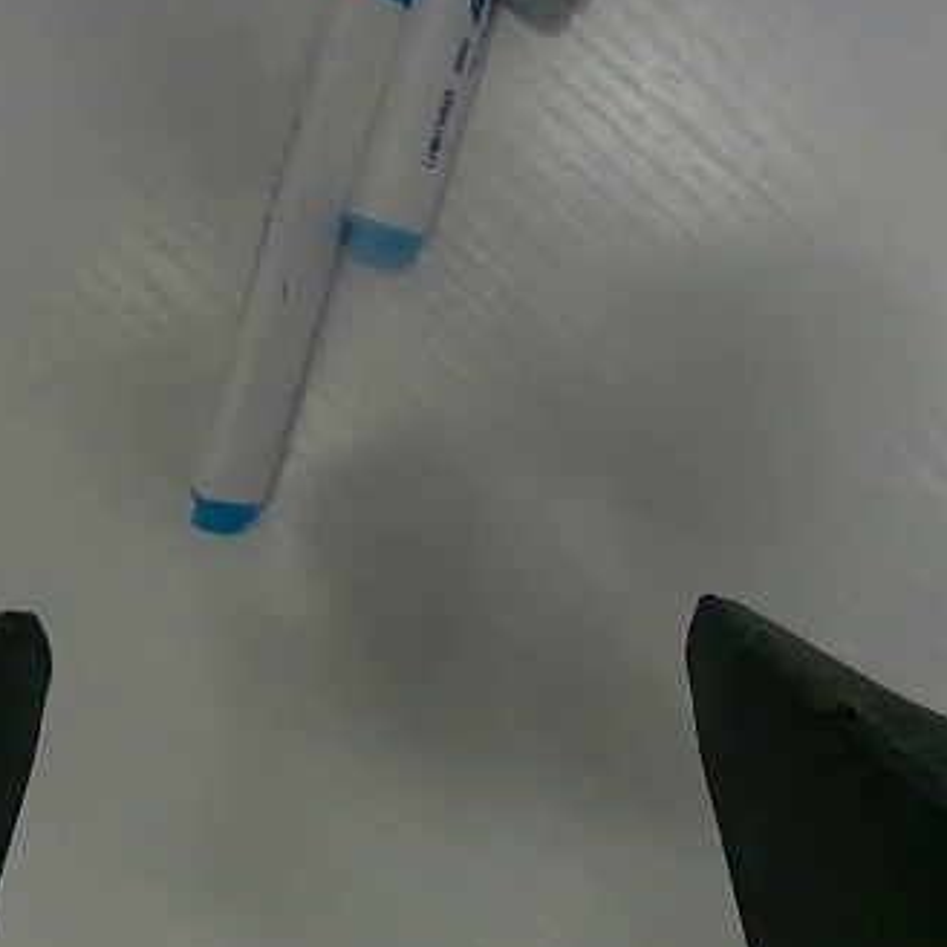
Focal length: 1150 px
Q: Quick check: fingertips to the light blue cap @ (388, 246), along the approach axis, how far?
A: Roughly 7 centimeters.
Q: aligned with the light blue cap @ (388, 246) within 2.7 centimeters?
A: Yes.
